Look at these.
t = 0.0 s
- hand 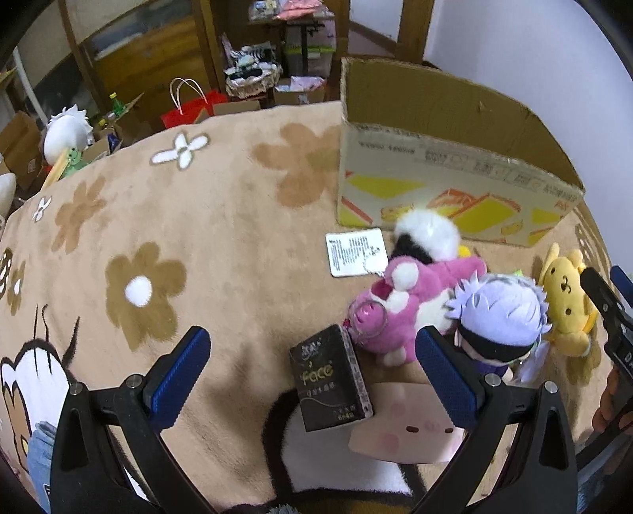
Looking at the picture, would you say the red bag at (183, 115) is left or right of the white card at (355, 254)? left
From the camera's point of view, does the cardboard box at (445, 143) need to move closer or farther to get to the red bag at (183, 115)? farther
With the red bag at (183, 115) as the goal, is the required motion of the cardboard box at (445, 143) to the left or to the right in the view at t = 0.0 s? left
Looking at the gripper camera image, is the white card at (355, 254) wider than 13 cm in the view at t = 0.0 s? nope
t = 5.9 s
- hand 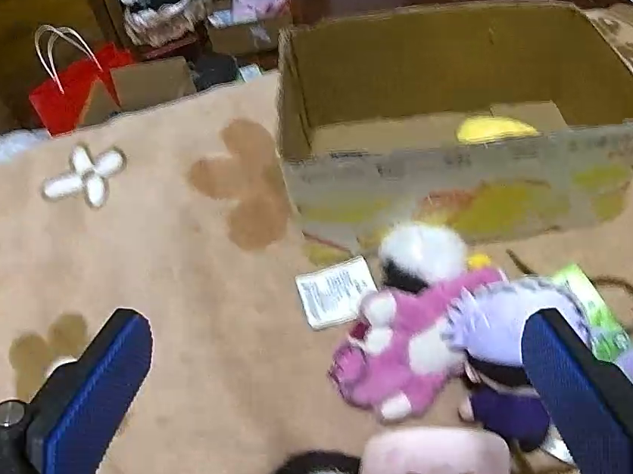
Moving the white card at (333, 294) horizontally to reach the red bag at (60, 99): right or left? left
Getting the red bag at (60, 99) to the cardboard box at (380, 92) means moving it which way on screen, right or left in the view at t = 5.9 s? right
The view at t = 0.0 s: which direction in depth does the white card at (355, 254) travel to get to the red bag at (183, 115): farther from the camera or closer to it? farther
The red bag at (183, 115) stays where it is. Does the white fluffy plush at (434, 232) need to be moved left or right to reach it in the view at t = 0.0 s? left
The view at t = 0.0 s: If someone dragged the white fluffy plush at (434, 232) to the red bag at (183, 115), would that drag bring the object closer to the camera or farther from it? farther
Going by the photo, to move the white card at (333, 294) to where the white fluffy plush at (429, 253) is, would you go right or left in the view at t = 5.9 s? right
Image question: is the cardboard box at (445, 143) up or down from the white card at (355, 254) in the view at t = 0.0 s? up
